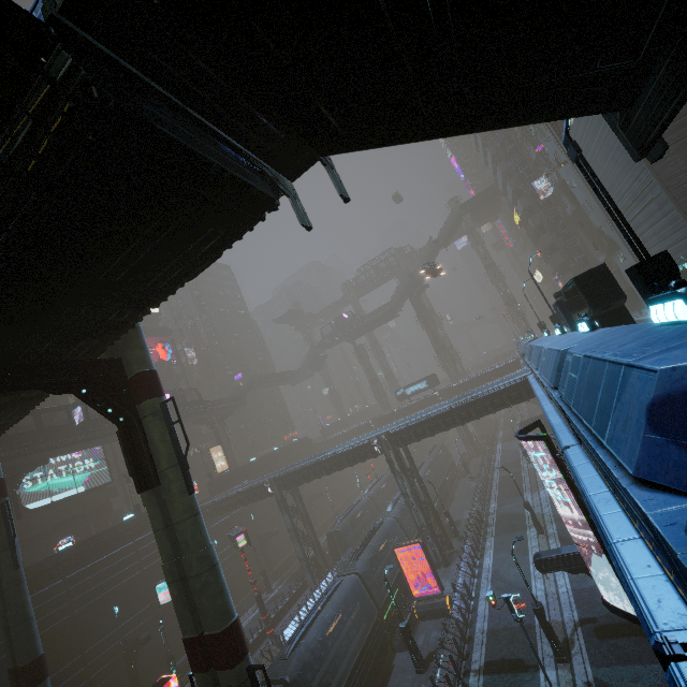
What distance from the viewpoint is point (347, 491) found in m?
68.8

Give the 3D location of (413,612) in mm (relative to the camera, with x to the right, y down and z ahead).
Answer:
(4903, 18751, 23953)

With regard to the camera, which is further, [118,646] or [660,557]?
[118,646]

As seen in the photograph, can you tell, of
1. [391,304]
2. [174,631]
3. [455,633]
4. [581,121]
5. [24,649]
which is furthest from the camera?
[391,304]

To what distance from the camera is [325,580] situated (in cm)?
3362

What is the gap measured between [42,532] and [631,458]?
5432cm

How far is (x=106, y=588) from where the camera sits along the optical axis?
1225 inches

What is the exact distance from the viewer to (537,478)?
37844mm

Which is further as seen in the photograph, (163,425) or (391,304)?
(391,304)

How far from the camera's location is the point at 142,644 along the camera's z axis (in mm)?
28891

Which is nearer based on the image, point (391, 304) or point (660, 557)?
point (660, 557)

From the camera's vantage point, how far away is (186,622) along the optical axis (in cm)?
1156

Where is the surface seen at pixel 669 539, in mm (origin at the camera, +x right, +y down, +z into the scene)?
(2045, 1230, 2156)

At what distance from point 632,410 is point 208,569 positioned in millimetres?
12829

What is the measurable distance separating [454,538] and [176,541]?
28791 millimetres

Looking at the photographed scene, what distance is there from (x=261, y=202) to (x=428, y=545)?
30701 mm

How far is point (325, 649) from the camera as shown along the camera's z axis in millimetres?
18859

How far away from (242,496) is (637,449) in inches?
1615

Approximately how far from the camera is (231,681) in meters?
10.7

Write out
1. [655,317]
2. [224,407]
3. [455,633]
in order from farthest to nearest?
[224,407] > [455,633] > [655,317]

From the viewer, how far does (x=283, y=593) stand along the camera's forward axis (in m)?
37.5

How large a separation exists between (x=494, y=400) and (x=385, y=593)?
16363 mm

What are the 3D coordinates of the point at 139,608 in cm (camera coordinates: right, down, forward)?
(-1940, 2511, 3259)
